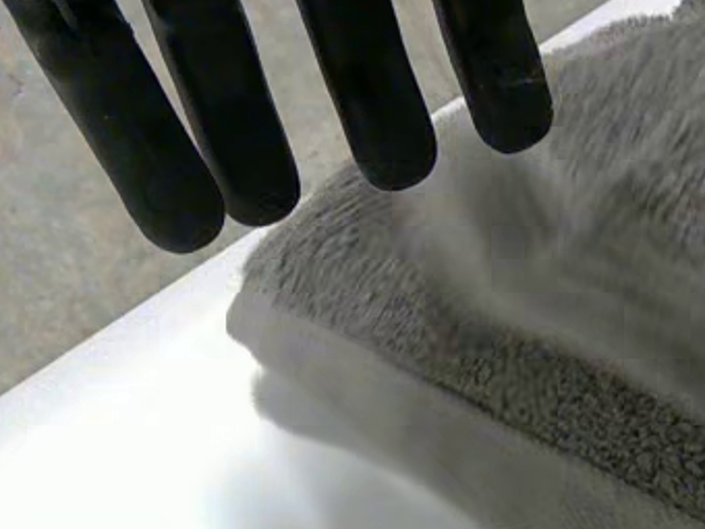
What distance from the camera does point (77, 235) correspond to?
575mm

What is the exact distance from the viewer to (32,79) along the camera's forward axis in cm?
55.4

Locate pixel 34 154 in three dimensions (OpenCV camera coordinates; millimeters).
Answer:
(-210, -73, 561)

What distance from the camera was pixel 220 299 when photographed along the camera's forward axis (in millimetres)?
460

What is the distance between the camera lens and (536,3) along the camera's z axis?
0.647m

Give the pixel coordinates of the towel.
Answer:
[695, 449]

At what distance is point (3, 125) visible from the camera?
1.814ft

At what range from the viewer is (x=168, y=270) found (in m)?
0.595

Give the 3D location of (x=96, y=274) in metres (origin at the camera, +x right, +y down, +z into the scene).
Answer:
(-0.176, 0.007, 0.582)

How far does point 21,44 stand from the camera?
1.803 feet

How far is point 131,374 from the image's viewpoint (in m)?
0.419
